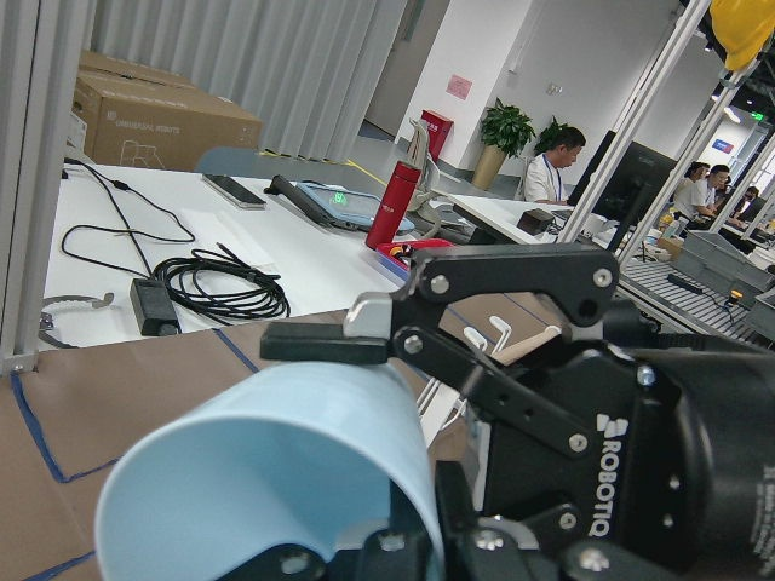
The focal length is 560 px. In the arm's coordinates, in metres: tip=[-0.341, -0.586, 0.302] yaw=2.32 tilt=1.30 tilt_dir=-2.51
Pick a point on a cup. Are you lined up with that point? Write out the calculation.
Cup: at (279, 460)
Going straight down, the gripper lands: below the image
Gap right in the image ≈ -0.043 m
Gap up in the image ≈ 0.021 m
Image right, in the arm's axes = (cos(yaw), sin(yaw)) = (cos(2.32), sin(2.32)) = (-0.681, 0.732)
Image up, in the arm's axes = (-sin(yaw), cos(yaw)) = (-0.732, -0.681)
Move = gap right * image right + gap up * image up = -0.043 * (-0.681, 0.732) + 0.021 * (-0.732, -0.681) = (0.014, -0.046) m
Target = tip + move = (-0.341, -0.586) + (0.014, -0.046) = (-0.327, -0.632) m
Length of the move = sqrt(0.014^2 + (-0.046)^2) = 0.048 m
Lined up (within 0.02 m)? 0.048 >= 0.02, so no
